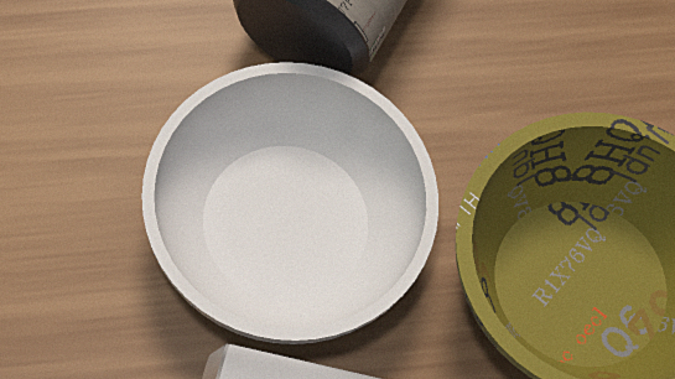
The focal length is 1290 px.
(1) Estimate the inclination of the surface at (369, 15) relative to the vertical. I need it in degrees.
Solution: 38
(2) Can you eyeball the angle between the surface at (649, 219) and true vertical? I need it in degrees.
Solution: 32
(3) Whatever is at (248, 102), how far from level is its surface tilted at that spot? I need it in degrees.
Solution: 62
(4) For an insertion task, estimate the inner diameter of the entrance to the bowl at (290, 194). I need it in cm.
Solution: 8.8
